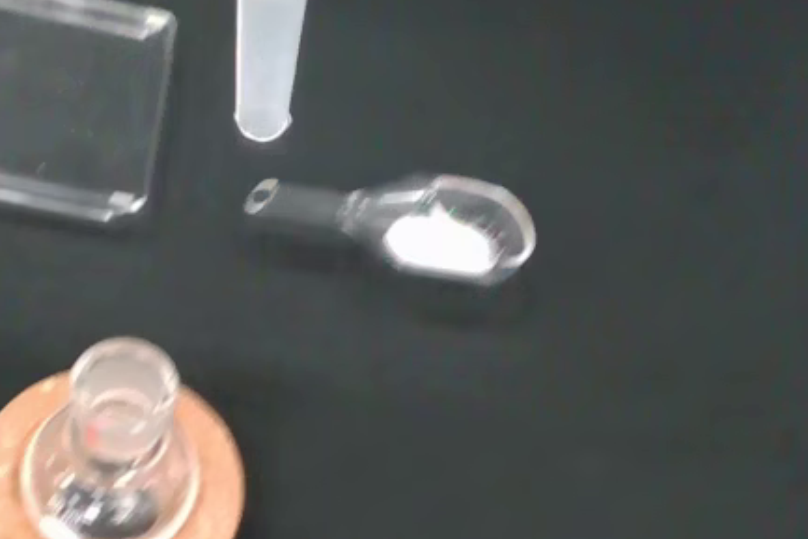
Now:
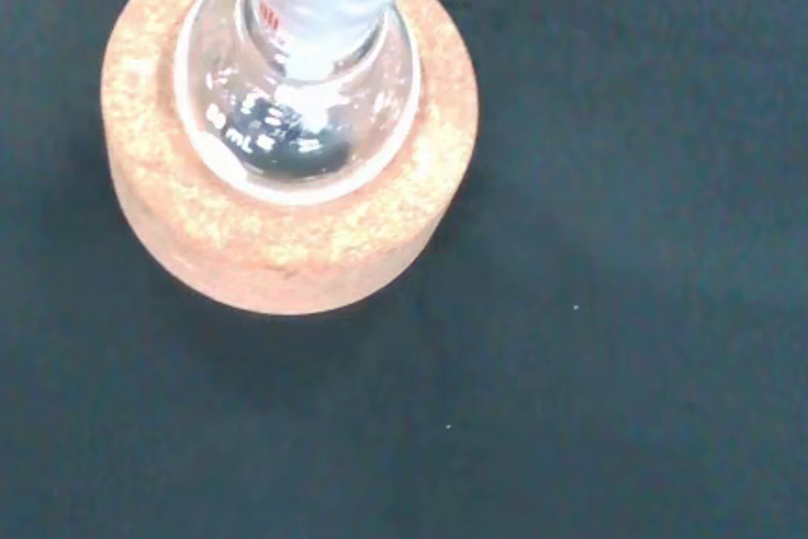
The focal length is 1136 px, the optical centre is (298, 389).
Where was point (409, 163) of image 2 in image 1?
[193, 529]
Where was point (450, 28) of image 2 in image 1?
[222, 431]
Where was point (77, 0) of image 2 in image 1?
out of view
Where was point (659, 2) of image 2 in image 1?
[378, 391]
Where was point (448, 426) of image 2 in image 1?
out of view
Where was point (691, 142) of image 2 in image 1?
[406, 490]
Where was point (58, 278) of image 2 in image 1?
out of view
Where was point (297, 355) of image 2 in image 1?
out of view
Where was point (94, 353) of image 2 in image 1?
out of view
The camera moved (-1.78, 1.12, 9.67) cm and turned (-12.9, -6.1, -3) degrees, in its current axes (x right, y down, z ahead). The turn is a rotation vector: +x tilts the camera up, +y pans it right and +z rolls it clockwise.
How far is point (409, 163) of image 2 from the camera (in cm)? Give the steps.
Match in image 1: (193, 529)
Lens distortion: small
Without the rotation = (193, 529) rotated by (12.9, 6.1, 3) degrees = (314, 269)
Disparity in y = 269 − 163 = 106 px
Pixels from centre = 269 − 389 = -120 px
Depth = (focal length × move down − pixels from centre × move ahead) / disparity = (1136 × 1.12 − (-120) × 9.67) / 106 = (1272.32 − (-1160.4)) / 106 = 2432.72 / 106 = 23.0 cm
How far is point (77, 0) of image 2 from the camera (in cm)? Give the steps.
Match in image 1: out of view, so can't triangulate
Depth by eye ≈ 26.9 cm
